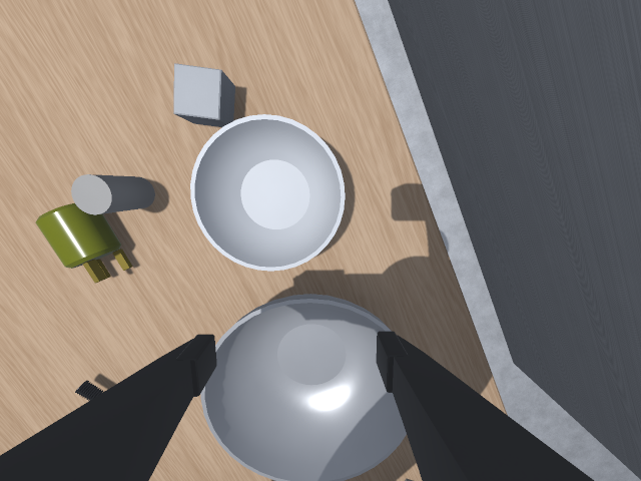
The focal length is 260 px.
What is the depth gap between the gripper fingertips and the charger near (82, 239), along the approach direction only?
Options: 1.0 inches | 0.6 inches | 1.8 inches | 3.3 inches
3.3 inches
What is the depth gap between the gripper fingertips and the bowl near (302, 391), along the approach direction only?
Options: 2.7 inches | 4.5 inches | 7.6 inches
4.5 inches
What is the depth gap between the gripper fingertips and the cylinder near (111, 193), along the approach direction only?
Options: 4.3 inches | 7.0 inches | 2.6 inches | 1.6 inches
2.6 inches
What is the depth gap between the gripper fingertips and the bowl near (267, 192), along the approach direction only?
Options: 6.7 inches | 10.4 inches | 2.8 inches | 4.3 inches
4.3 inches
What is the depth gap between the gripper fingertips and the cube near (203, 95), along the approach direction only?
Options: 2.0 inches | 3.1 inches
3.1 inches
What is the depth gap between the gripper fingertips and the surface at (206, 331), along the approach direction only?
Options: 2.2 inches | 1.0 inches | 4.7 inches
4.7 inches
